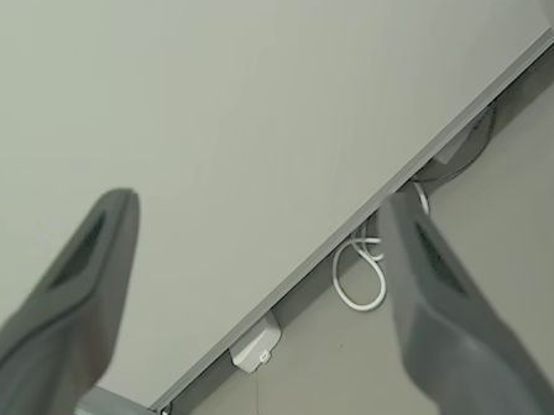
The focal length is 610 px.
1. Which is nearer to the camera, would you say: the spot at (x=14, y=9) or the spot at (x=455, y=164)? Answer in JSON.
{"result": "spot at (x=14, y=9)"}
2. If I'm looking through this camera, how far away is the spot at (x=308, y=314), in cm? Round it. Answer in JSON.
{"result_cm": 97}
3. Depth to the spot at (x=469, y=103), please. I need it in cm. Round it. Answer in JSON.
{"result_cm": 79}
4. How distant is the spot at (x=308, y=314) from the spot at (x=506, y=54), in cm? Round it. Answer in JSON.
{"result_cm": 49}
5. How far off is the spot at (x=168, y=29) from whoever took this picture, in cm? Round it. Answer in JSON.
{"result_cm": 69}
6. depth from camera for the spot at (x=79, y=103)
I need it in cm. Round it. Answer in JSON.
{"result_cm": 73}
7. From where this photo was taken, how far away is the spot at (x=506, y=54), in cm? Round it. Answer in JSON.
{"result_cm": 75}
